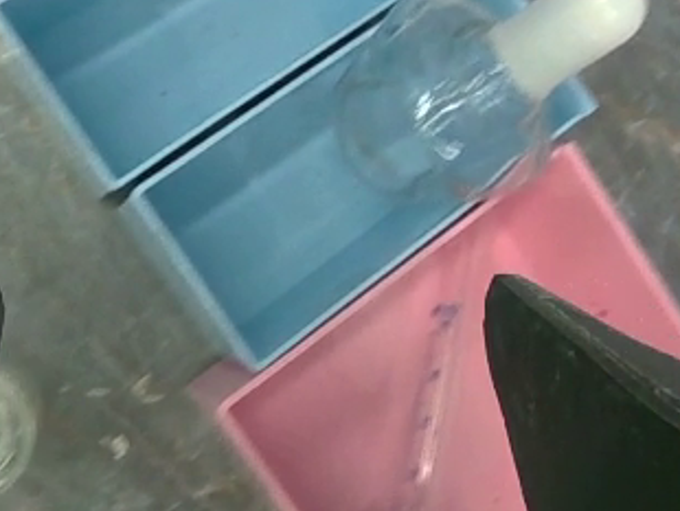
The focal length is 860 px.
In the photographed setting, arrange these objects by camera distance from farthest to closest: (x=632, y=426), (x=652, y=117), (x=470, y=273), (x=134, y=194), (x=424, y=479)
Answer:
(x=652, y=117), (x=470, y=273), (x=424, y=479), (x=134, y=194), (x=632, y=426)

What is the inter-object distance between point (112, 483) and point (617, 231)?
22.0 cm

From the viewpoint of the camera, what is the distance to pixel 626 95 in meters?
0.435

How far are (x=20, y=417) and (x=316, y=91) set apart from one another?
0.597ft

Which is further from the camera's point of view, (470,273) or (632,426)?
(470,273)

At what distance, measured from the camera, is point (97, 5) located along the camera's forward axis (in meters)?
0.340

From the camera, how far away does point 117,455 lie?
344 millimetres

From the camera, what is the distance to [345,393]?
373 mm

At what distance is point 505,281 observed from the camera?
146 millimetres

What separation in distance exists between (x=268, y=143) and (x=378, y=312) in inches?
3.43

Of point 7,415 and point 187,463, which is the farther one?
point 187,463

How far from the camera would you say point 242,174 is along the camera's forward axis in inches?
14.21

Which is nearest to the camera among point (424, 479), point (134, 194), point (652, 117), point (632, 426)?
point (632, 426)

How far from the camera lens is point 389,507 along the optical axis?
37.7 cm

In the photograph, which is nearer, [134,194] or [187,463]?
[134,194]

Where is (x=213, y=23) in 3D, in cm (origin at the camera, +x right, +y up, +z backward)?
(-5.4, 10.0, -35.9)

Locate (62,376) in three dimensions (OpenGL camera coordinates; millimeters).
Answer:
(-111, -48, -337)

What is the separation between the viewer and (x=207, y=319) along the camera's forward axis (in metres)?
0.288

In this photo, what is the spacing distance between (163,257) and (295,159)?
81mm

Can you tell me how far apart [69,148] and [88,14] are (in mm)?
56

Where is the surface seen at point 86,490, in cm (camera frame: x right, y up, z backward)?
(-10.0, -9.3, -33.9)

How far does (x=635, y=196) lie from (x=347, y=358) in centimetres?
17.0

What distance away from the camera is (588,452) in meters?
0.111
